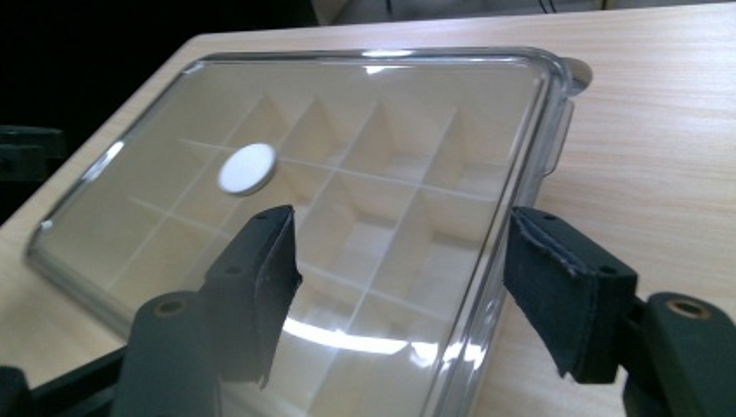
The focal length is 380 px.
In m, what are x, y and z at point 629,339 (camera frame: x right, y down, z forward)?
(0.046, 0.023, 0.066)

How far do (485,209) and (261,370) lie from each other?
0.477 ft

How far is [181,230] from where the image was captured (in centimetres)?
25.4

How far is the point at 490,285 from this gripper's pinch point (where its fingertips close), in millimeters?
38

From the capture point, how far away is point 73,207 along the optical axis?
0.880ft

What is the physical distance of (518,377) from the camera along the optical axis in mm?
181

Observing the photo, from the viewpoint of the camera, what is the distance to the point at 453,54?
0.210 m

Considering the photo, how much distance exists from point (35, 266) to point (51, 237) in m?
0.028

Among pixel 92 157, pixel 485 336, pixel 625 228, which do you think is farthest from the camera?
pixel 92 157

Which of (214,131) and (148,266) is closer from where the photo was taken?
(148,266)

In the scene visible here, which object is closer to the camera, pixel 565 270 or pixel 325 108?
pixel 565 270

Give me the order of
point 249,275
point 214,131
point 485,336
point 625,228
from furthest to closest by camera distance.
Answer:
point 214,131
point 625,228
point 485,336
point 249,275

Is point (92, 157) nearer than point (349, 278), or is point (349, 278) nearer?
point (349, 278)

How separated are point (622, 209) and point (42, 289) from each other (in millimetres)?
476

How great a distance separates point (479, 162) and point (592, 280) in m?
0.194

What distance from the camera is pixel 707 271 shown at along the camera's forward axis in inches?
7.05

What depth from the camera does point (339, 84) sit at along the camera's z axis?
261 mm

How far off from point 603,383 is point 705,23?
311 mm

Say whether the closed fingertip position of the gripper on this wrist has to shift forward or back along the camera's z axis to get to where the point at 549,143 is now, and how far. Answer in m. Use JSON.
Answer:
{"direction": "forward", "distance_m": 0.052}

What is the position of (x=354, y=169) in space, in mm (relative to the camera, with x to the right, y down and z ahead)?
(-8, -25, 248)

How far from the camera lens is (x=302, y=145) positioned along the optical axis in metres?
0.278

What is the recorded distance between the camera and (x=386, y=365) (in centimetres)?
20.3

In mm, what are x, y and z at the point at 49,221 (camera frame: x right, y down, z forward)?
(-222, 9, 262)

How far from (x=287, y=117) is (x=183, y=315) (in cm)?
27.6

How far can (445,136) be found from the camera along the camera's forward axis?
22.4 centimetres

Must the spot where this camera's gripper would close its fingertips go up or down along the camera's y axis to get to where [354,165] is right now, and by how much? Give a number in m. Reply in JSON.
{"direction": "up", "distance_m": 0.034}

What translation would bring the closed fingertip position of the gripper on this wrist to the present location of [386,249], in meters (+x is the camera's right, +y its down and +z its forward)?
(0.001, 0.014, 0.077)
